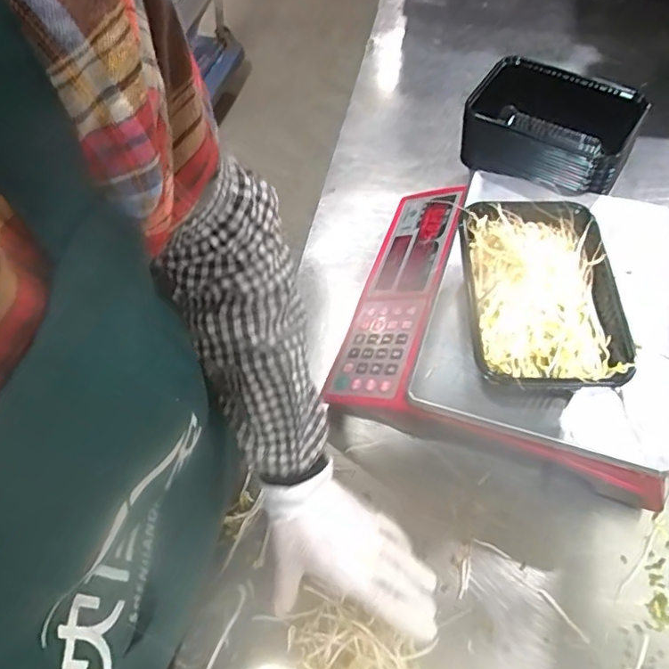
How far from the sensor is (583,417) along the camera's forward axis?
0.452 metres

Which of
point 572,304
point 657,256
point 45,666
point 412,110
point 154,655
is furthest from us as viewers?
point 412,110

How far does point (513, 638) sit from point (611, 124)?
1.836 ft

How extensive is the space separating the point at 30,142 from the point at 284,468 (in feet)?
1.003

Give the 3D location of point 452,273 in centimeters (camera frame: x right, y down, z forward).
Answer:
(12.1, -6.2, 54.9)

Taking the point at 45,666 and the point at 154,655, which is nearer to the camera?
the point at 45,666

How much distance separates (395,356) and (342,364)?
5.9cm

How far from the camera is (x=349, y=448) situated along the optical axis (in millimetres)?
560

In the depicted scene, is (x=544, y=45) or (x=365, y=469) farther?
(x=544, y=45)

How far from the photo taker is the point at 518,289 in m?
0.442

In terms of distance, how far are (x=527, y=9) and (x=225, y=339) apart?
95.9cm

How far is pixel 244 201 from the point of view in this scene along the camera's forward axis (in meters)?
0.362

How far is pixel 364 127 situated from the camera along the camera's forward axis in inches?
32.49

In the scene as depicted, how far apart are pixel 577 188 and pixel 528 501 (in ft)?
1.117

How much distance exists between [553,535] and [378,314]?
0.272 m

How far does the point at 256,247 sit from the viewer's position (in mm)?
383

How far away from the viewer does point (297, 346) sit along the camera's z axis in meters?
0.416

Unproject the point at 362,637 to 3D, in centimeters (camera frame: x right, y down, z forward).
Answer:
(2.4, 25.3, 46.8)

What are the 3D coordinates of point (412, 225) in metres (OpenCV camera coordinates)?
(0.094, -0.131, 0.647)

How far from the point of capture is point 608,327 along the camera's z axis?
44.1cm

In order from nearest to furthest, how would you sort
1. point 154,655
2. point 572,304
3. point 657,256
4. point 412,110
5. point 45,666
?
point 45,666, point 572,304, point 154,655, point 657,256, point 412,110

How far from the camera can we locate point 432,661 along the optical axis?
0.466m

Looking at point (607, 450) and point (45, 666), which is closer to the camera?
point (45, 666)
